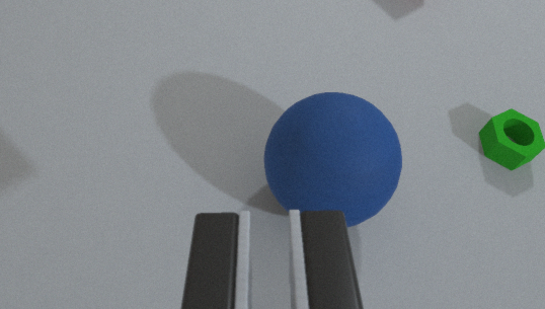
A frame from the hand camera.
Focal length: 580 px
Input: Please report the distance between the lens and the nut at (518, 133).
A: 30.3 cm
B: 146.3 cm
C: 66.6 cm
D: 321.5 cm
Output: A
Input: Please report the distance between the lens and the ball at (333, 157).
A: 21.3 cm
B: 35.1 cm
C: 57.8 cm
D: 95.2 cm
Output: A
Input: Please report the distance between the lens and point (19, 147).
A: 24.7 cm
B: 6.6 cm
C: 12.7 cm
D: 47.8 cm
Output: A
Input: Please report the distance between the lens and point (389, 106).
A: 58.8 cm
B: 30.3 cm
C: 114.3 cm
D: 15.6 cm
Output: B
